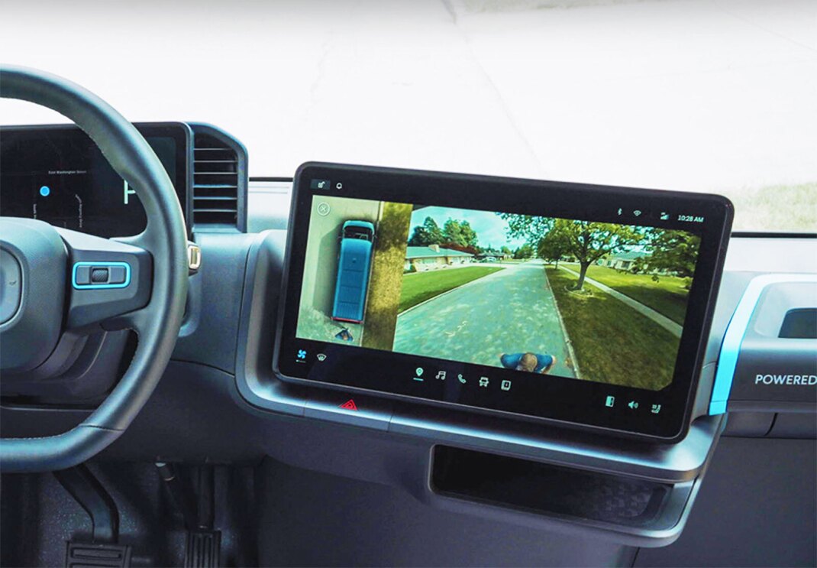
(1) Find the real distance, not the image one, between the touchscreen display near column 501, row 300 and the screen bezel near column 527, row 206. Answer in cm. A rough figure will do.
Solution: around 9 centimetres
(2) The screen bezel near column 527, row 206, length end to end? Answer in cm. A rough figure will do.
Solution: around 38 centimetres
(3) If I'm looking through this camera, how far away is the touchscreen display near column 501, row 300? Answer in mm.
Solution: around 1090 millimetres
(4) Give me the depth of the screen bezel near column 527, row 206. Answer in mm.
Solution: around 1068 millimetres
